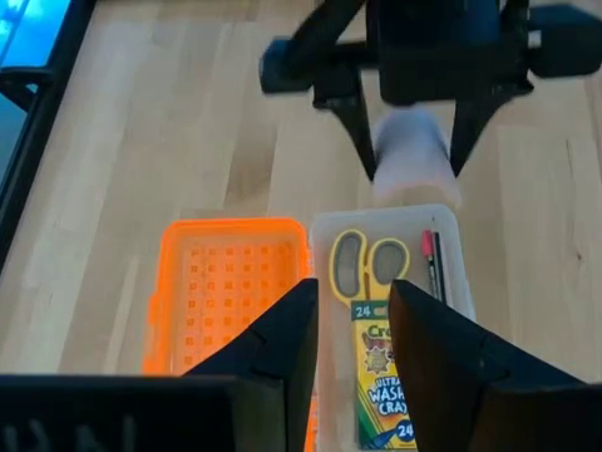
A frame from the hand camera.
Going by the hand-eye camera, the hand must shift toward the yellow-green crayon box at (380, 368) down.
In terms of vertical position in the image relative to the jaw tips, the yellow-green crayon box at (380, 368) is further down.
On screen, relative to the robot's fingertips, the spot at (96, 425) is lower.
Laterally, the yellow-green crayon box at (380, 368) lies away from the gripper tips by 1.5 inches to the right.
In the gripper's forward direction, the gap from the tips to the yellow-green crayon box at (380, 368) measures 6.5 inches.
